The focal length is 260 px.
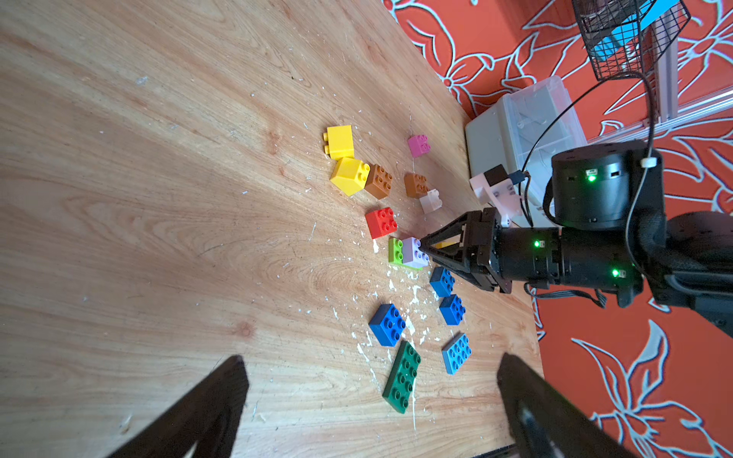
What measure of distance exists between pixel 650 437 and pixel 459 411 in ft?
1.71

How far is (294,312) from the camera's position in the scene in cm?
23.7

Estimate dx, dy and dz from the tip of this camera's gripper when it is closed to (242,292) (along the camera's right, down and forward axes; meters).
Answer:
(-0.105, 0.004, 0.116)

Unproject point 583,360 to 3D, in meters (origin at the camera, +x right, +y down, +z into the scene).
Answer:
(0.537, 0.329, 0.644)

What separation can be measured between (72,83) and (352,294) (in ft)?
0.88

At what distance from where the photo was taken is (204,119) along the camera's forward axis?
223 mm

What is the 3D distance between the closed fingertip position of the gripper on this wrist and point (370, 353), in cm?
21.1

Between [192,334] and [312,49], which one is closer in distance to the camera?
[192,334]

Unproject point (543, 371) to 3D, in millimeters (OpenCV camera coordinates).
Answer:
(442, 360, 655)

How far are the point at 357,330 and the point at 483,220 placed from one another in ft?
0.63

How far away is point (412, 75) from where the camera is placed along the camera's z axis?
531 mm

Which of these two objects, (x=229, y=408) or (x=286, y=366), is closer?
(x=229, y=408)

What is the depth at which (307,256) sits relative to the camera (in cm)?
26.2

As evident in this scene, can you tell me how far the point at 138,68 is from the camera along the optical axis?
198 millimetres

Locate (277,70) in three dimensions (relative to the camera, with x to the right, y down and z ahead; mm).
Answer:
(-105, -162, 292)

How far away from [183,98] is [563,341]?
2.982 ft

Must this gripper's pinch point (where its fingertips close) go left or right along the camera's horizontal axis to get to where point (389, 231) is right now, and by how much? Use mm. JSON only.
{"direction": "right", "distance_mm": 25}

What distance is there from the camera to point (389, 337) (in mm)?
296

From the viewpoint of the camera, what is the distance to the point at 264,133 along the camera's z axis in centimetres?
26.1

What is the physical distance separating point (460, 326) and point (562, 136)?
391 mm

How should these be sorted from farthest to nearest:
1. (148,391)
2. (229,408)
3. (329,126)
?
1. (329,126)
2. (148,391)
3. (229,408)

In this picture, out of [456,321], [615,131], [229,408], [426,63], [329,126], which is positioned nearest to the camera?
[229,408]

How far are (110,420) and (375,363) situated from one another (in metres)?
0.21

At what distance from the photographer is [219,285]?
20.1 cm

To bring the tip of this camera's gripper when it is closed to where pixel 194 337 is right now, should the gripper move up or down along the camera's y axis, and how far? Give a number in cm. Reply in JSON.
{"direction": "down", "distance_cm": 2.7}

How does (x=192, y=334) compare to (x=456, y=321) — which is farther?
(x=456, y=321)

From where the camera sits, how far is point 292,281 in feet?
0.80
